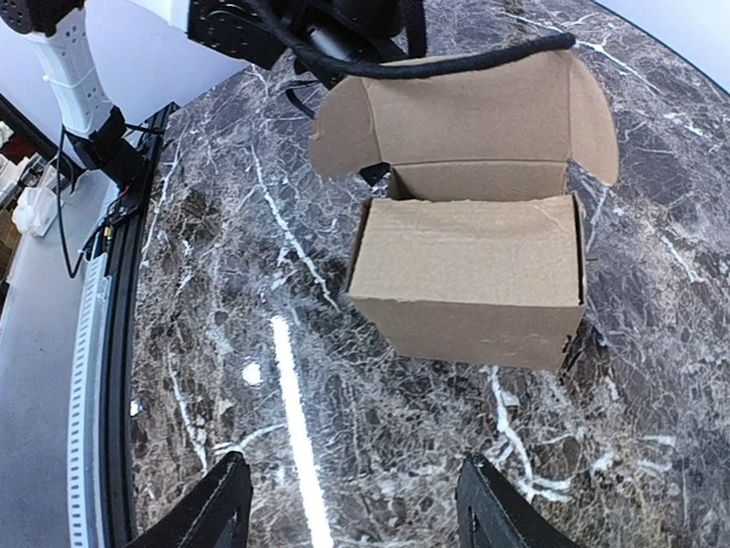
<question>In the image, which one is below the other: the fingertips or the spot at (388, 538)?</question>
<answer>the spot at (388, 538)</answer>
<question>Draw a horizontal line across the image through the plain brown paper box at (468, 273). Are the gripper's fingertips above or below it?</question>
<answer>below</answer>
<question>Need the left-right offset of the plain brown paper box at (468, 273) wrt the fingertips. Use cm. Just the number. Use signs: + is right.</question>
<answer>+4.9</answer>
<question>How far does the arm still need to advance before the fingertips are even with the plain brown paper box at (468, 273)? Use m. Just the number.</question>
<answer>0.088</answer>
